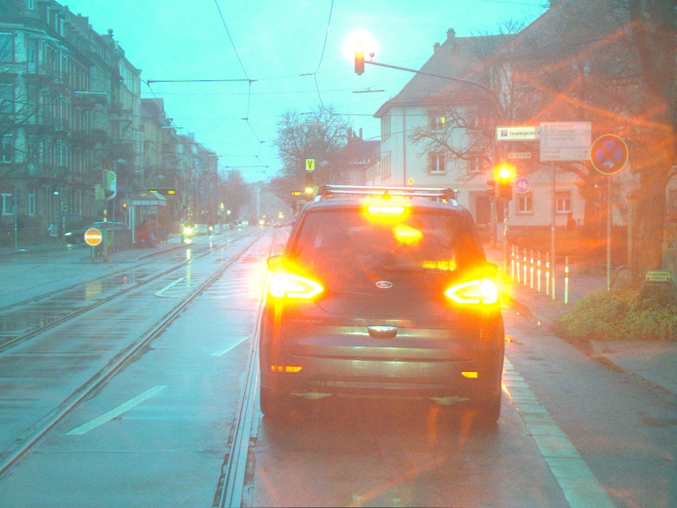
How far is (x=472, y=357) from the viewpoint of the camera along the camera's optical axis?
10238mm

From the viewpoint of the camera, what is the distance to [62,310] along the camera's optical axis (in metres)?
52.0

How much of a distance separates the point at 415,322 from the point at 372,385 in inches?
21.3

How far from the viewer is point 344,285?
34.1 ft

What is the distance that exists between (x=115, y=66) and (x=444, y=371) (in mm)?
43221

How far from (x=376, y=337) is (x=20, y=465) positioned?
2616mm

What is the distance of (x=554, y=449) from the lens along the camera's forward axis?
10.2 meters

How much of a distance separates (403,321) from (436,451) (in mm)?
957

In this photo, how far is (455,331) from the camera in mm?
10313

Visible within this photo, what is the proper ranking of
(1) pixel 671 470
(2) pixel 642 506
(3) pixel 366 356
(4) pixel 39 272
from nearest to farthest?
(2) pixel 642 506 < (1) pixel 671 470 < (3) pixel 366 356 < (4) pixel 39 272

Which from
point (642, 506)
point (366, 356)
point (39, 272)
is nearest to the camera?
point (642, 506)

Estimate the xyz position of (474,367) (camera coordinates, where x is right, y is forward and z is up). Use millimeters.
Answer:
(968, 10294, -799)

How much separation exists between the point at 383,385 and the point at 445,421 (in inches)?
22.8

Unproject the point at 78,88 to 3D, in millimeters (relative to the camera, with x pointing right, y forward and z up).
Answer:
(-9308, 51898, 5889)

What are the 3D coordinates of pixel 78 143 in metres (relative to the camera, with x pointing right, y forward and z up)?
(-9.35, 52.07, 3.93)

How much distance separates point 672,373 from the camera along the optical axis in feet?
51.4

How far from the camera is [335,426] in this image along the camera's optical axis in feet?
34.2

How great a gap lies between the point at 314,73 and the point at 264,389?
2.27 metres

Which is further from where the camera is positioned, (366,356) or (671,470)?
(366,356)

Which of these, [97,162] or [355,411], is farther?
[97,162]

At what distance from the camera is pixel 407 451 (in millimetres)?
9876

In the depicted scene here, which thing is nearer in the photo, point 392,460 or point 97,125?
point 392,460

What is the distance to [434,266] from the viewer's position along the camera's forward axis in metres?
10.3
